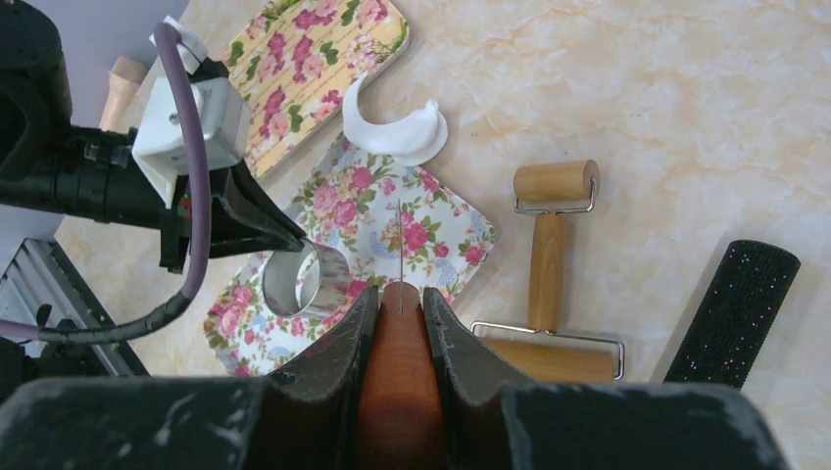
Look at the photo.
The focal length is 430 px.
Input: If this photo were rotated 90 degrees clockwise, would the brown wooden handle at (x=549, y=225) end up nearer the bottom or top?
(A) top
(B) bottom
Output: B
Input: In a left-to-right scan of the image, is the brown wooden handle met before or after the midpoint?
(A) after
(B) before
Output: A
